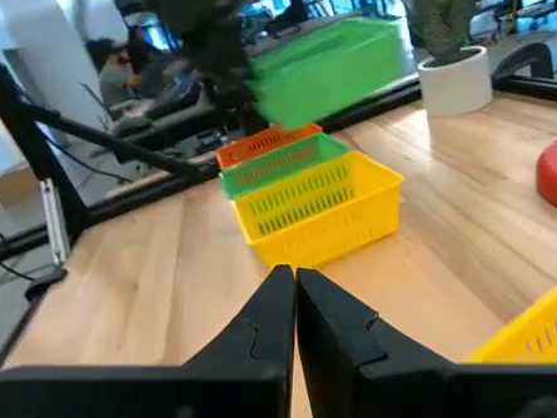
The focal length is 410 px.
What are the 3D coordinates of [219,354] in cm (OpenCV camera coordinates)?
(-0.9, 2.2, 6.0)

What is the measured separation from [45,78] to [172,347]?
4296 mm

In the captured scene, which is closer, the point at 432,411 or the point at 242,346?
the point at 432,411

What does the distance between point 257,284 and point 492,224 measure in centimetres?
22.0

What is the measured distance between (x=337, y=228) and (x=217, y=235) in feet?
0.659

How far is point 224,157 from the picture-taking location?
2.043 ft

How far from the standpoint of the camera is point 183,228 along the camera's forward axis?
1.888ft

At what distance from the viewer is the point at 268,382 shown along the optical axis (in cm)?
3.5

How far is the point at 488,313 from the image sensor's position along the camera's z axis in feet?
0.926

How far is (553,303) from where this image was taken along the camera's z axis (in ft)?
0.669

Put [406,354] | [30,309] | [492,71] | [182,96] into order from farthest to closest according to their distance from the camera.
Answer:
1. [182,96]
2. [492,71]
3. [30,309]
4. [406,354]

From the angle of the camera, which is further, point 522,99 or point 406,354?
point 522,99

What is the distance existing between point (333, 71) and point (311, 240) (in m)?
0.174

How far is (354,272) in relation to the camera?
0.367m

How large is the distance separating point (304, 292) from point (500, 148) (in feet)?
1.550

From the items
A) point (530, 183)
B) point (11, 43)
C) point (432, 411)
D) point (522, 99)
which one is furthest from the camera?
point (11, 43)

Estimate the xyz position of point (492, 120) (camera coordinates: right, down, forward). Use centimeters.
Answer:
(28.3, -11.7, 55.0)

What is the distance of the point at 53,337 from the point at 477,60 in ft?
2.125

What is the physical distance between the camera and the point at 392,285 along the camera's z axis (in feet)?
1.101

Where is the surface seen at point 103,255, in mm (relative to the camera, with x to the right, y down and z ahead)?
(-258, 69, 585)

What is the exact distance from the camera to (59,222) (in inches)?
25.36

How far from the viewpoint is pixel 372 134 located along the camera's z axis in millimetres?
651

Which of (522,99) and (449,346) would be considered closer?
(449,346)
